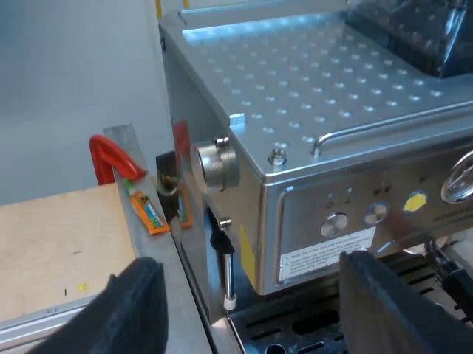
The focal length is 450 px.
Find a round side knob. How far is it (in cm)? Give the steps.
Position in the image: (214, 166)
Edges: (209, 141), (219, 191)
Span in the image = √((219 − 209)² + (191 − 141)²) = 51 px
Physical span ≈ 3.6 cm
Distance from the camera = focal length × physical span / span in the image = 450 × 3.6 / 51 = 31.8 cm
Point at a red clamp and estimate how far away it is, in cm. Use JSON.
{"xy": [111, 158], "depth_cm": 68.8}
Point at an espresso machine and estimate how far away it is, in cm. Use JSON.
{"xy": [325, 140], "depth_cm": 24.7}
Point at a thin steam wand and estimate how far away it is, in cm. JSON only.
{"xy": [228, 269], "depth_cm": 42.6}
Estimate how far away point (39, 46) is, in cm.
106.0
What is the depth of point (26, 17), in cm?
101.3
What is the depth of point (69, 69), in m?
1.117
